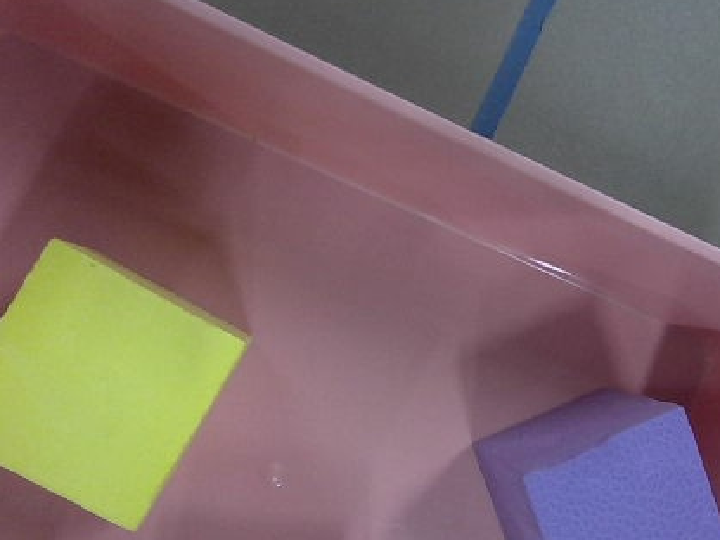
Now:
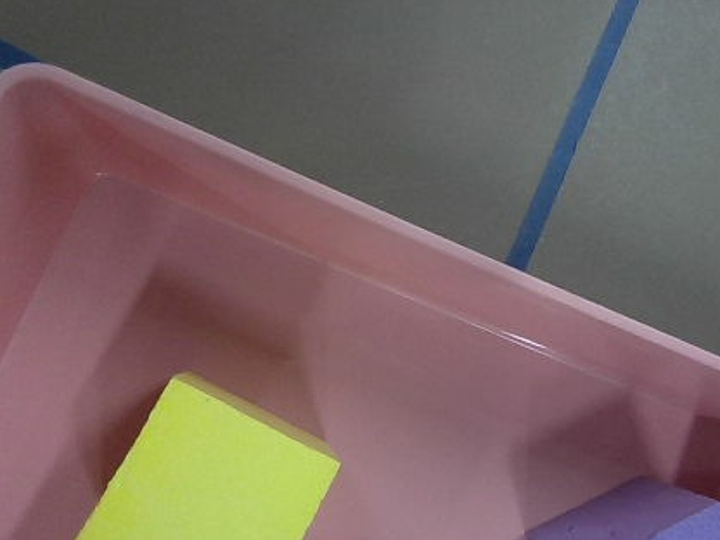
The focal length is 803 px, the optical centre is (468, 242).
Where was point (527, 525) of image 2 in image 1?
[475, 435]
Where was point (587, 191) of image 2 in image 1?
[554, 75]
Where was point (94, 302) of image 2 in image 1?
out of view
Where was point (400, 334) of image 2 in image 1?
[337, 223]
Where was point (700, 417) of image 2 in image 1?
[672, 327]
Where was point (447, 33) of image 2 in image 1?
out of view
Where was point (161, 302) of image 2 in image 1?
[69, 175]
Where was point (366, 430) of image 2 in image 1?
[296, 325]
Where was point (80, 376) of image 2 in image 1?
out of view
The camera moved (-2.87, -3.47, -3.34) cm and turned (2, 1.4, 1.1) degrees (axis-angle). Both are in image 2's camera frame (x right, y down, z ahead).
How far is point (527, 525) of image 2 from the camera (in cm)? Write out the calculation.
In image 1: (475, 435)
Lens distortion: small
Corrected for the turn = (475, 435) rotated by (-2, -1.4, -1.1) degrees = (459, 465)
Parallax in x = 459 − 527 = -68 px
Pixels from centre = 459 − 468 = -9 px
Depth = (focal length × move right − pixels from centre × move ahead) / parallax = (803 × (-2.87) − (-9) × (-3.34)) / (-68) = (-2304.61 − 30.06) / (-68) = -2334.67 / (-68) = 34.3 cm
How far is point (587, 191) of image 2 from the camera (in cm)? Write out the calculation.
In image 1: (554, 75)
Lens distortion: small
Corrected for the turn = (554, 75) rotated by (-2, -1.4, -1.1) degrees = (531, 103)
Parallax in y = 103 − 191 = -88 px
Pixels from centre = 103 − 242 = -139 px
Depth = (focal length × move down − pixels from centre × move ahead) / parallax = (803 × (-3.47) − (-139) × (-3.34)) / (-88) = (-2786.41 − 464.26) / (-88) = -3250.67 / (-88) = 36.9 cm
